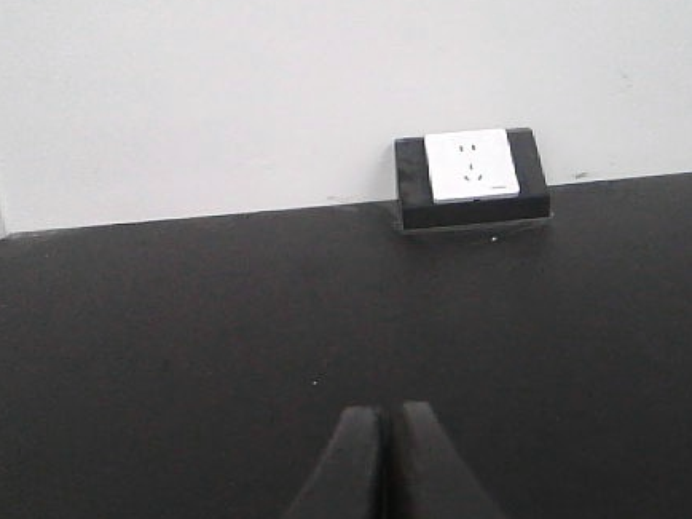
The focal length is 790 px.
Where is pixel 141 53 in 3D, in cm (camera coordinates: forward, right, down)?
(78.3, -19.9, -20.1)

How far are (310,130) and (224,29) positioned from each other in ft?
0.424

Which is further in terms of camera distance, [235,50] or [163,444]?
[235,50]

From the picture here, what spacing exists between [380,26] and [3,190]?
42.1 centimetres

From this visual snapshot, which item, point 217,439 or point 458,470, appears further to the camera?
point 217,439

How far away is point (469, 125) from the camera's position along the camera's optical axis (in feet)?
2.710

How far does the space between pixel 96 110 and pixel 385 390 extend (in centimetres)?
45.8

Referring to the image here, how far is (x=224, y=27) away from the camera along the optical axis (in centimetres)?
77.5

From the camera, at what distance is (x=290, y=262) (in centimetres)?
73.0

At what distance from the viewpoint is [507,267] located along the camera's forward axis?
0.679 metres

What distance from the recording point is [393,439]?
0.104 m

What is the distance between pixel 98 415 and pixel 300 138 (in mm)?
391

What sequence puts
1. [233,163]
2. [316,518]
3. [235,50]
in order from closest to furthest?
[316,518] < [235,50] < [233,163]

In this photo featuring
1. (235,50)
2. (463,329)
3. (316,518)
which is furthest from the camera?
(235,50)

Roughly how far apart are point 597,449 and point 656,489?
4.2 centimetres

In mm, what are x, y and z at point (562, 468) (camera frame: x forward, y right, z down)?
(440, 122, 118)

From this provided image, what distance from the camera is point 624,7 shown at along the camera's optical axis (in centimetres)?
77.3

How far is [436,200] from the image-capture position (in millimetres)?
768

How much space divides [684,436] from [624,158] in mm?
456

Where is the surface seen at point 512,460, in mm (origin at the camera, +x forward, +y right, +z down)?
(450, 96, 116)

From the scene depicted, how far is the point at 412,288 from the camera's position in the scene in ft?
2.167

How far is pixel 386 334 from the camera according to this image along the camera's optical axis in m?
0.594
